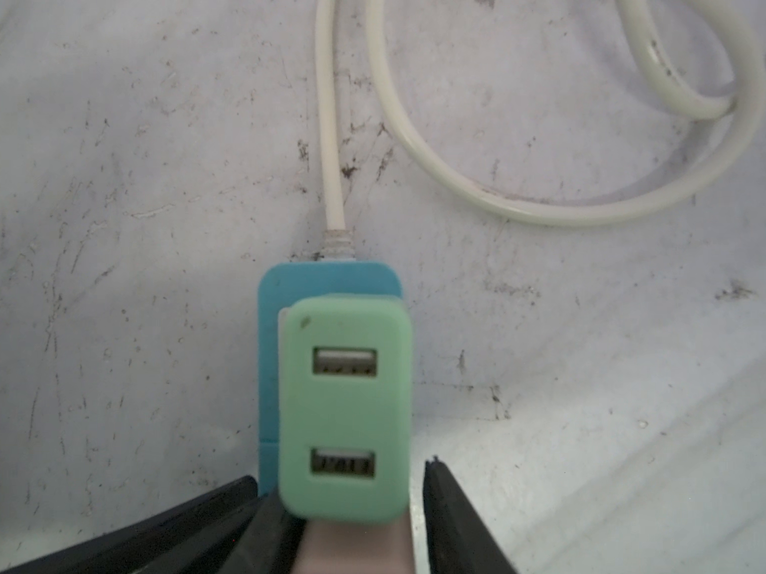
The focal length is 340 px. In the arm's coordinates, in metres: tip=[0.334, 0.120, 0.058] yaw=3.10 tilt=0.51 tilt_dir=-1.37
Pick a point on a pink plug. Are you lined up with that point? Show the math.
Pink plug: at (351, 563)
Spot straight below the gripper: (357, 481)
Offset right in the image ≈ 0.002 m
Offset up in the image ≈ -0.001 m
Image right, in the arm's axes = (cos(yaw), sin(yaw)) = (cos(3.10), sin(3.10)) = (-0.999, 0.042)
Image up, in the arm's axes = (-sin(yaw), cos(yaw)) = (-0.042, -0.999)
Move = offset right * image right + offset up * image up = 0.002 * (-0.999, 0.042) + (-0.001) * (-0.042, -0.999) = (-0.002, 0.001) m
New position = tip + move = (0.334, 0.120) + (-0.002, 0.001) = (0.332, 0.121) m
Distance to move = sqrt((-0.002)^2 + 0.001^2) = 0.002 m
Lined up (within 0.02 m)? 0.002 < 0.02, so yes
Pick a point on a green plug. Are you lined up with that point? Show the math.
Green plug: at (344, 409)
Spot straight below the gripper: (357, 481)
Offset right in the image ≈ 0.002 m
Offset up in the image ≈ 0.028 m
Image right, in the arm's axes = (cos(yaw), sin(yaw)) = (cos(3.10), sin(3.10)) = (-0.999, 0.042)
Image up, in the arm's axes = (-sin(yaw), cos(yaw)) = (-0.042, -0.999)
Move = offset right * image right + offset up * image up = 0.002 * (-0.999, 0.042) + 0.028 * (-0.042, -0.999) = (-0.003, -0.028) m
New position = tip + move = (0.334, 0.120) + (-0.003, -0.028) = (0.331, 0.092) m
Distance to move = sqrt((-0.003)^2 + (-0.028)^2) = 0.028 m
Lined up (within 0.02 m)? 0.028 >= 0.02, so no
